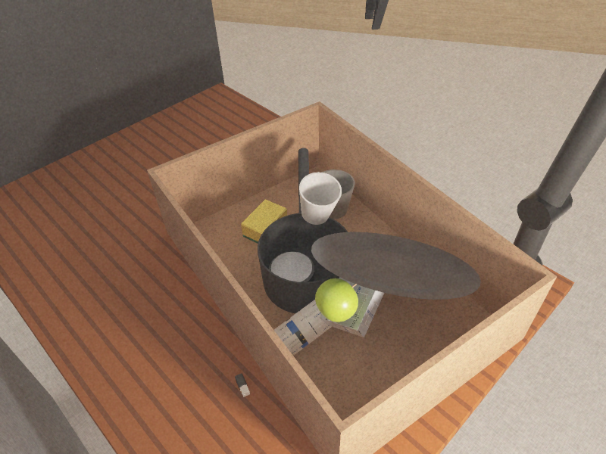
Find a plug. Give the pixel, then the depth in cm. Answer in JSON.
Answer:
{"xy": [242, 384], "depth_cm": 79.4}

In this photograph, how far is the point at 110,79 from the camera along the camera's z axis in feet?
4.043

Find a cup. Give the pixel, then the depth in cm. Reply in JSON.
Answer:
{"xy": [318, 194], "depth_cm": 93.2}

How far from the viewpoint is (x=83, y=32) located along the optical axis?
1131 millimetres

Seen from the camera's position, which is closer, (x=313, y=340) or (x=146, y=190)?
(x=313, y=340)

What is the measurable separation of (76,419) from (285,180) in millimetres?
1127

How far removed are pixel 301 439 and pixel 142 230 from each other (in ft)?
1.841

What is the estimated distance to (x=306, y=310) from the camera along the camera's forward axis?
2.685 feet

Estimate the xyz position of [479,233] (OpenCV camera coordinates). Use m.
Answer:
(0.291, 0.011, 0.817)

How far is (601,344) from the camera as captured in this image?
1.767 meters

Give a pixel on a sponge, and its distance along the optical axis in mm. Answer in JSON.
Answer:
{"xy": [261, 219], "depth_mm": 1013}

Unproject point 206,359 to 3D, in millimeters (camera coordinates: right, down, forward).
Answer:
(-164, 226, 841)

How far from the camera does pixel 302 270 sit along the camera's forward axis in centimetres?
91.8

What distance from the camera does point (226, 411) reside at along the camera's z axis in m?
0.778

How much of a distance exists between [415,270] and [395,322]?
0.410ft

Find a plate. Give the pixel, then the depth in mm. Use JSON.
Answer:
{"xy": [395, 265], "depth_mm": 812}

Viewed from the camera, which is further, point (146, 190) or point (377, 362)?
point (146, 190)

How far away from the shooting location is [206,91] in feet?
4.762

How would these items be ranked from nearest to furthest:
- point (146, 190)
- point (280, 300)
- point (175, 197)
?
point (280, 300) → point (175, 197) → point (146, 190)

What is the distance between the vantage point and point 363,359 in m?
0.831

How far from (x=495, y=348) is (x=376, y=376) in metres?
0.191
